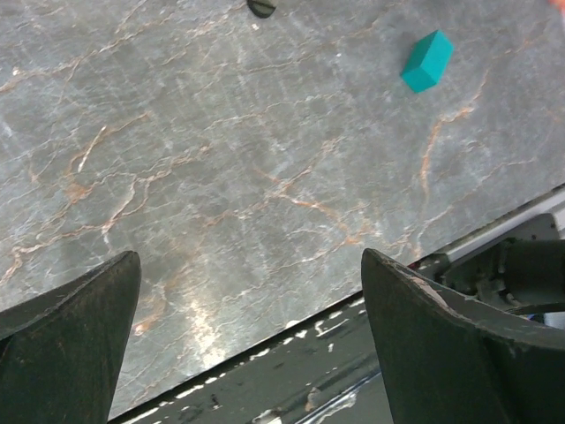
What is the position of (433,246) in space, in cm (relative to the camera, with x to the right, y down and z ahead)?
(13.8, 3.1, 36.4)

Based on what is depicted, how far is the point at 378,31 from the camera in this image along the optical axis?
0.36m

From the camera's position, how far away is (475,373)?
0.08 metres

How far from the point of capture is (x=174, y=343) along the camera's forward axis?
0.24 m

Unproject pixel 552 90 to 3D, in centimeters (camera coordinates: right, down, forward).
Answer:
(33.4, -15.1, 49.8)

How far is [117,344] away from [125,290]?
0.059 ft

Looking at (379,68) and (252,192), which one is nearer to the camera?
(252,192)

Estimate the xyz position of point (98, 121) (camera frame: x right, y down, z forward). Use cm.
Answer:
(-11.5, -5.7, 23.0)

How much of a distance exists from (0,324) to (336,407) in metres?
0.27

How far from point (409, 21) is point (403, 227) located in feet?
0.66

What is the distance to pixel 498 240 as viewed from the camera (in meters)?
0.40

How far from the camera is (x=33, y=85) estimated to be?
21.4 cm

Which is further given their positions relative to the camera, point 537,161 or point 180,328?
point 537,161

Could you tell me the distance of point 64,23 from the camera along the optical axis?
225 millimetres

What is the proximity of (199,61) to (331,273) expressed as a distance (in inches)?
7.37

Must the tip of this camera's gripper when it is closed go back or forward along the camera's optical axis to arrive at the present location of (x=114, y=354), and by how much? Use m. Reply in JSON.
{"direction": "back", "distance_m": 0.031}

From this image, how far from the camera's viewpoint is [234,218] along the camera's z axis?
0.27 meters

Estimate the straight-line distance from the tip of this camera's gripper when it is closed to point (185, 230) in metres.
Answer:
0.11

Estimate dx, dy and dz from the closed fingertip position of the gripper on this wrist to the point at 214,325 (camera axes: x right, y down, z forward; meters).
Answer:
(-0.032, 0.057, 0.105)

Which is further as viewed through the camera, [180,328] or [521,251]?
[521,251]

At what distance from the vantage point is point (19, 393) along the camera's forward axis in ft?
0.23

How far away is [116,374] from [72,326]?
3.8cm

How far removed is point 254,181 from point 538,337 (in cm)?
22.4

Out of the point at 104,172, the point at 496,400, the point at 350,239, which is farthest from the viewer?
the point at 350,239

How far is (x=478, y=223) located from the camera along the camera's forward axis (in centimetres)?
40.0

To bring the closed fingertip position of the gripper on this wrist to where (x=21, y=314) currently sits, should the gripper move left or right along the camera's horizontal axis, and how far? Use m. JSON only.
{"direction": "left", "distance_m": 0.047}

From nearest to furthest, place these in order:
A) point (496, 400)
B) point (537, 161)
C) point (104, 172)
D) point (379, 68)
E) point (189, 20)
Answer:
point (496, 400) → point (104, 172) → point (189, 20) → point (379, 68) → point (537, 161)
